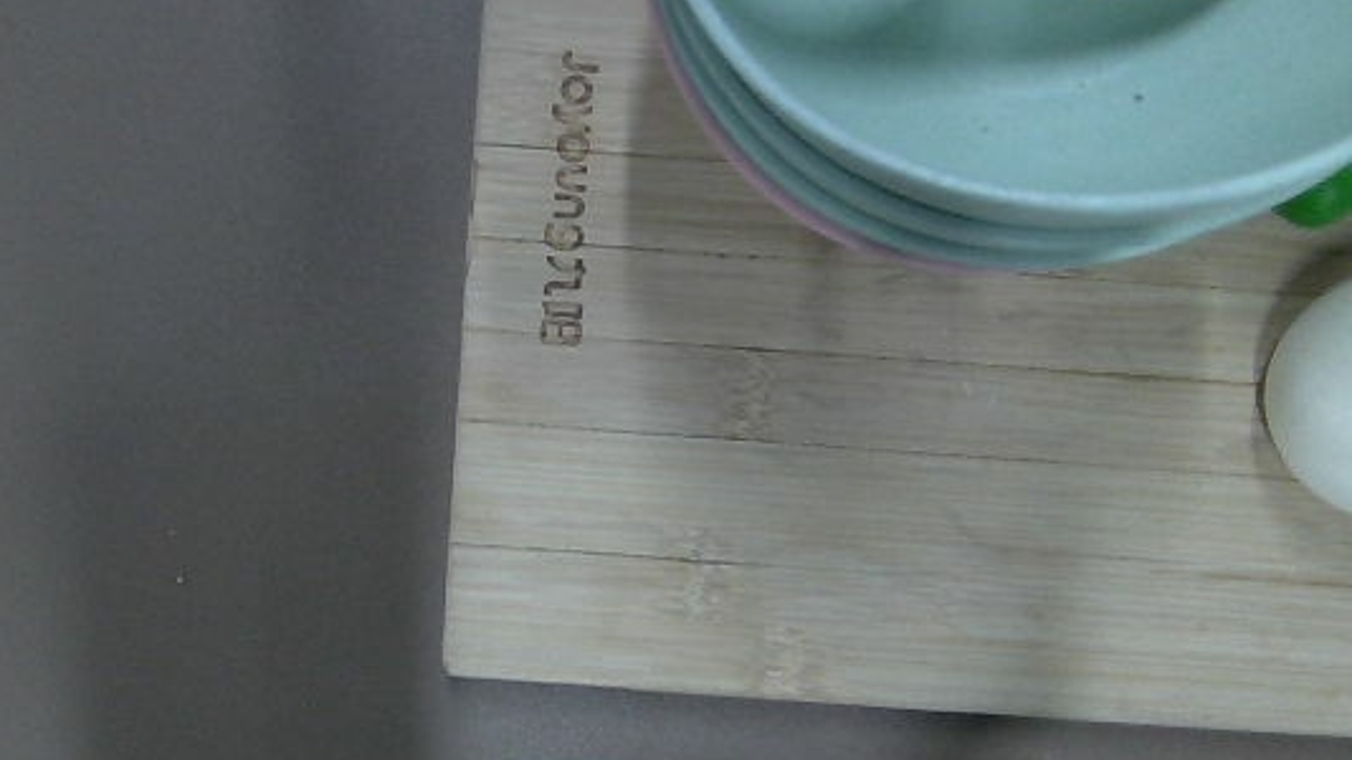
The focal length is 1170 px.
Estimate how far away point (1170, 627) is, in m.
0.29
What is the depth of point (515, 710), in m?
0.30
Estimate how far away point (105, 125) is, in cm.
29.7
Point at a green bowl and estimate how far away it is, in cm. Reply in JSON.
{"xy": [988, 97], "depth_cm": 22.2}
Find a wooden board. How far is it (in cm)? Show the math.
Position in the image: (813, 469)
Endpoints: (466, 288), (1274, 339)
Apparent span = sqrt((1274 - 466)^2 + (339 - 288)^2) = 810 px
Physical span ≈ 19.6 cm
Depth = focal length * physical span / apparent span = 1170 * 19.6 / 810 = 28.3 cm
